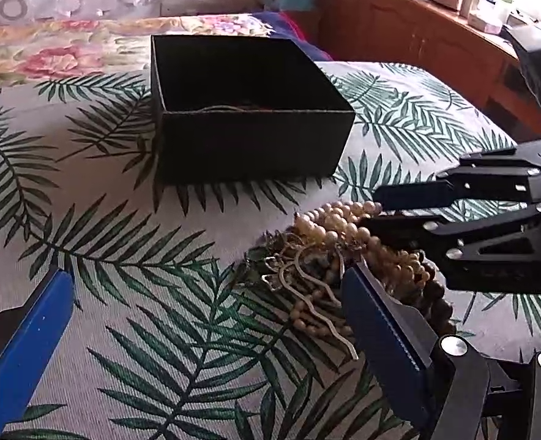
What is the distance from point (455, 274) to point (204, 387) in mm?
121

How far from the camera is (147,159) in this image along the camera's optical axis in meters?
0.255

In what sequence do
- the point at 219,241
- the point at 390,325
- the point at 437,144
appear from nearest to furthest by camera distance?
1. the point at 390,325
2. the point at 219,241
3. the point at 437,144

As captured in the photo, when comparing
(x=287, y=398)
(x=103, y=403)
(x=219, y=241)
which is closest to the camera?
(x=103, y=403)

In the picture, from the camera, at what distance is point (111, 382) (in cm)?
14.9

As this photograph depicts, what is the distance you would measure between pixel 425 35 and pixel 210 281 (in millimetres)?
1545

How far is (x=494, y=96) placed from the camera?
3.833 feet

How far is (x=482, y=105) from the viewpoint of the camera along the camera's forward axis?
1.226 m

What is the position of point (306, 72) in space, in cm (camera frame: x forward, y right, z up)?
(29.6, 3.2, 12.1)

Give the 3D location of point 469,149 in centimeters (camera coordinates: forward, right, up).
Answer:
(36.3, 21.9, 6.8)

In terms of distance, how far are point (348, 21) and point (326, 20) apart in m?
0.170

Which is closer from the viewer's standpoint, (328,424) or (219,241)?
(328,424)

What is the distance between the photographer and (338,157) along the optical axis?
0.269m

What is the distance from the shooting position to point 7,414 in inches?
2.33

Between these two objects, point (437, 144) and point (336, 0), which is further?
point (336, 0)

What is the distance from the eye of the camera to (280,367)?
17.4 centimetres

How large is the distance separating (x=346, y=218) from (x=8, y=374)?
0.633 ft

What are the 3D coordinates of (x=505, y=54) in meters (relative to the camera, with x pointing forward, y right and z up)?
(1.065, 0.877, 0.540)

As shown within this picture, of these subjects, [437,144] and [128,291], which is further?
[437,144]

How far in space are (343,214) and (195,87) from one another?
0.179 metres

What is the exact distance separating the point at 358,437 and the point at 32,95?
365 millimetres

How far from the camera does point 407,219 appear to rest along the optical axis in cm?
20.0

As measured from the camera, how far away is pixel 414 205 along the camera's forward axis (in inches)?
9.22
